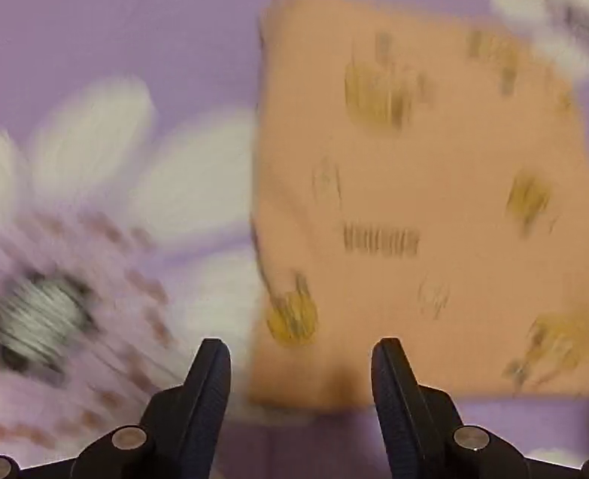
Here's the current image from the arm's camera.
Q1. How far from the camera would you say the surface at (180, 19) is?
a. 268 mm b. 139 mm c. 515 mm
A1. a. 268 mm

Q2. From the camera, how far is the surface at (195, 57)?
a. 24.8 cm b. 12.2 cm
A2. a. 24.8 cm

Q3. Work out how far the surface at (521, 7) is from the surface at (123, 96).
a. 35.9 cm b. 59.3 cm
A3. a. 35.9 cm

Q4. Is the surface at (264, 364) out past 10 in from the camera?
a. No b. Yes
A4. a. No

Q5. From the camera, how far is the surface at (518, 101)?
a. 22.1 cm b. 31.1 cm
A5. a. 22.1 cm

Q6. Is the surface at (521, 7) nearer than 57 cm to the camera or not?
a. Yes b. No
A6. a. Yes

